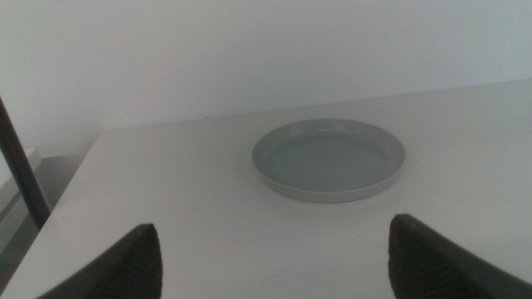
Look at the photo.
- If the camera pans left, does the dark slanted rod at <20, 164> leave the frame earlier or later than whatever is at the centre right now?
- Later
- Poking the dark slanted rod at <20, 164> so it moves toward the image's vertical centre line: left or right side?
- Left
